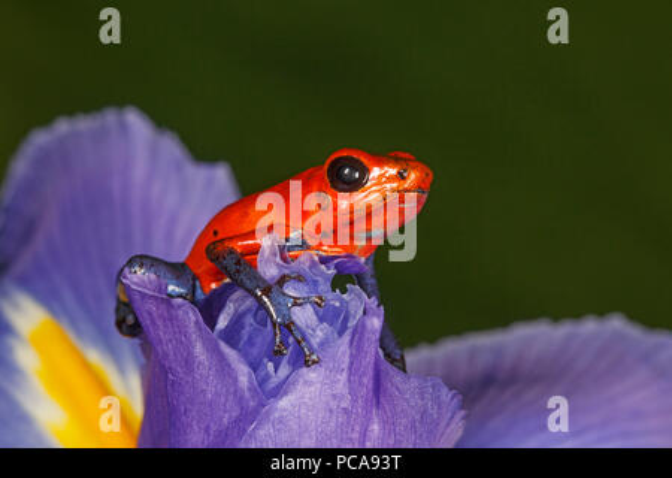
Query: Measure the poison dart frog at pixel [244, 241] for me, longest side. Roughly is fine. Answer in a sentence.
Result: Along its longest axis, the poison dart frog at pixel [244, 241] measures 2 cm.
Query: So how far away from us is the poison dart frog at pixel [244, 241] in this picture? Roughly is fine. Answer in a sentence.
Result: The z-distance from the camera to the poison dart frog at pixel [244, 241] is 10 cm.
